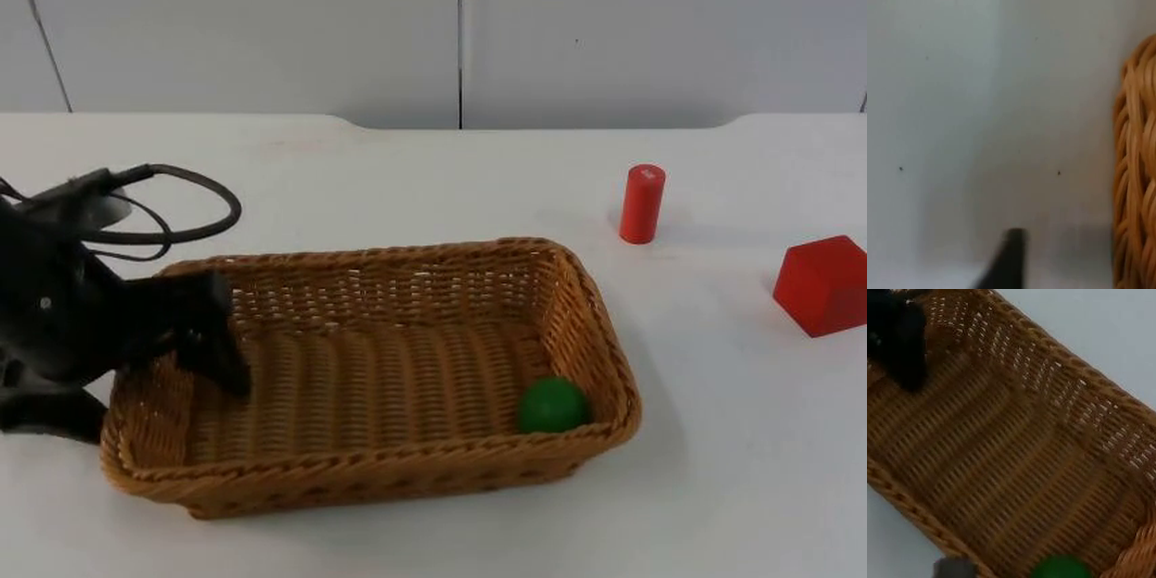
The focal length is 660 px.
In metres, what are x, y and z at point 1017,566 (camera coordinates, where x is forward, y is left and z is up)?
(0.485, -0.004, -0.096)

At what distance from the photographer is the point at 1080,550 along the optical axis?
0.499 metres

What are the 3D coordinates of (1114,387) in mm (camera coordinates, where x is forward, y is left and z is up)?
(516, -77, 35)

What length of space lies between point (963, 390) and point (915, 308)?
96 mm

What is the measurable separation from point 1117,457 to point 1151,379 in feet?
0.340

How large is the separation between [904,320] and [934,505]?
141mm

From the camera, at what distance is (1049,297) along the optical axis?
64.2cm

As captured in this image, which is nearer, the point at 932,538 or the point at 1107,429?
the point at 932,538

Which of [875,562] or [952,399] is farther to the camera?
[952,399]

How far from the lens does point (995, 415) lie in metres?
0.552

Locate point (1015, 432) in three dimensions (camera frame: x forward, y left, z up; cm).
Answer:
(54.6, -0.3, 0.1)

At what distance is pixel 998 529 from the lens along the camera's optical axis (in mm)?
499

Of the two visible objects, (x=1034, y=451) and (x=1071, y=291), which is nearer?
(x=1034, y=451)

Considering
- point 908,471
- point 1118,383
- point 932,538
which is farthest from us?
point 1118,383

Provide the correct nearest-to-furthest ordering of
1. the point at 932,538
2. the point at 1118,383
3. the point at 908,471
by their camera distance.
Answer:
1. the point at 932,538
2. the point at 908,471
3. the point at 1118,383

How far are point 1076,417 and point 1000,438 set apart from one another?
63 millimetres

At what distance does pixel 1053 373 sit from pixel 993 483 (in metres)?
0.101

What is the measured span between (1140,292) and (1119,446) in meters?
0.199

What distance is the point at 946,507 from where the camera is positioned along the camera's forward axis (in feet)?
1.645

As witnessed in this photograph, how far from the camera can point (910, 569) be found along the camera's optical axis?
0.484m

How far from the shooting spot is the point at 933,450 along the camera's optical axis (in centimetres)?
52.6

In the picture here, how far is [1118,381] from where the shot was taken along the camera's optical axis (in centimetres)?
59.8

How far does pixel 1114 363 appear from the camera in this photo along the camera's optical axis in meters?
0.608
